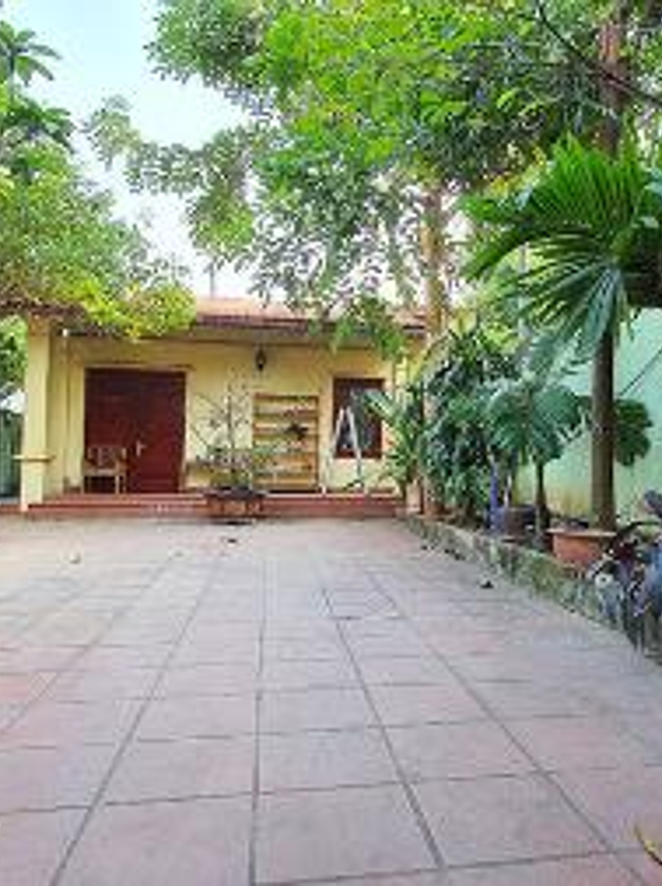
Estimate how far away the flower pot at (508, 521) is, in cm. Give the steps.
Edges: (487, 521), (535, 521)
Actual span ≈ 37.3 cm
Span in pixels = 535 - 487 = 48 px
Focal length ≈ 820 px
Distance = focal length * actual span / span in pixels = 820 * 37.3 / 48 = 637.2 cm
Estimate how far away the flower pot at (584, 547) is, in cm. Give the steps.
Edges: (549, 534), (613, 534)
Actual span ≈ 35.5 cm
Span in pixels = 613 - 549 = 64 px
Distance = focal length * actual span / span in pixels = 820 * 35.5 / 64 = 454.8 cm
